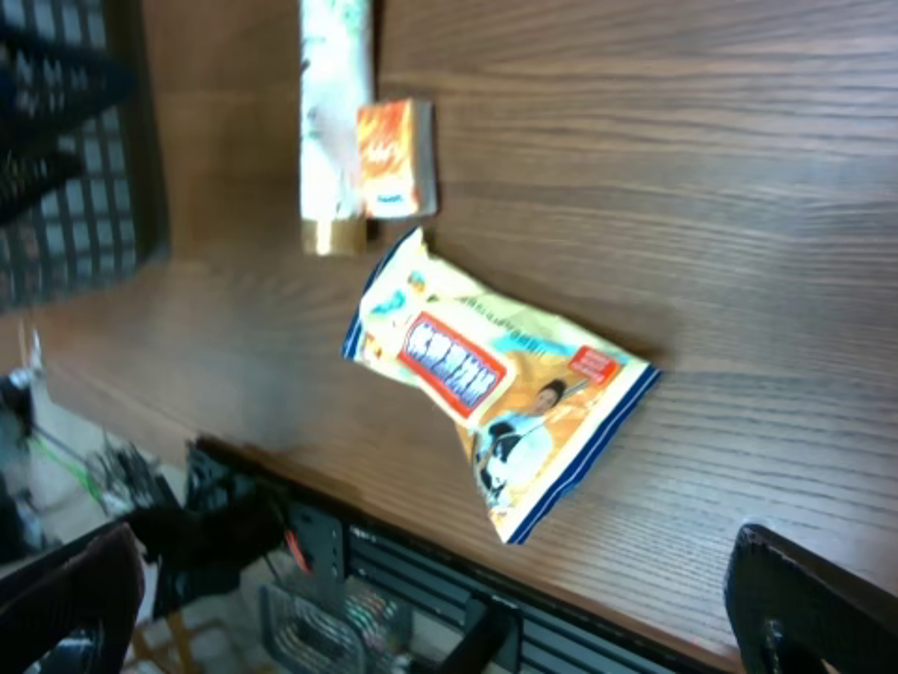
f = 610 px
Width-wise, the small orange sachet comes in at 0.055 m.
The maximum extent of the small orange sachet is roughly 0.078 m.
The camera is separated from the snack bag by 0.369 m.
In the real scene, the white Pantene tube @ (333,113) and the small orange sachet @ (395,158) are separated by 0.058 m, point to point.
